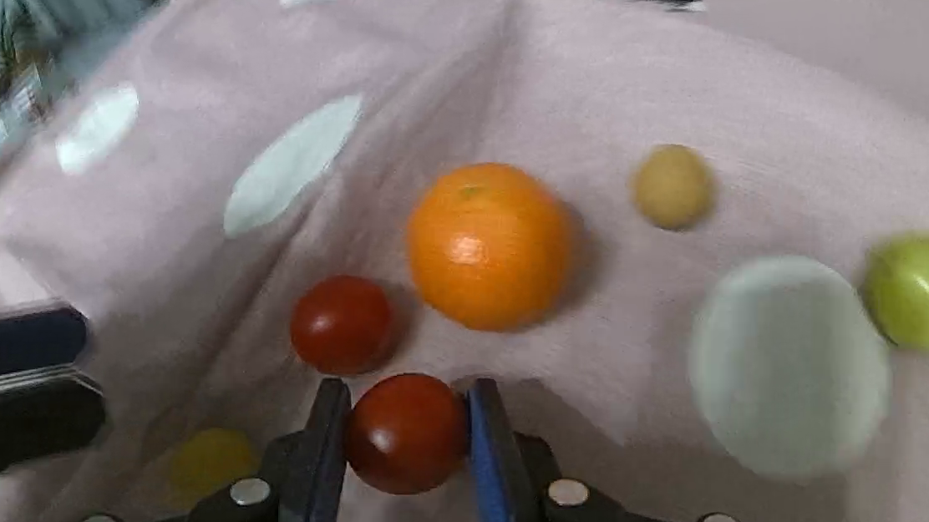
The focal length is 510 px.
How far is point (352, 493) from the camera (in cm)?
13.5
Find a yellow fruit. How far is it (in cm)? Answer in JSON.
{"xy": [209, 460], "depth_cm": 13.1}
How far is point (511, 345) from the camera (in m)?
0.147
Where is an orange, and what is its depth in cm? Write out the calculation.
Pixel: (489, 245)
Edge pixels: (418, 203), (564, 293)
Size in pixels = sqrt((564 - 418)^2 + (293 - 203)^2) = 172 px
Actual size ≈ 4.6 cm
Distance from the camera = focal length * actual size / size in pixels = 510 * 4.6 / 172 = 13.6 cm
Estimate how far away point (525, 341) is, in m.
0.146
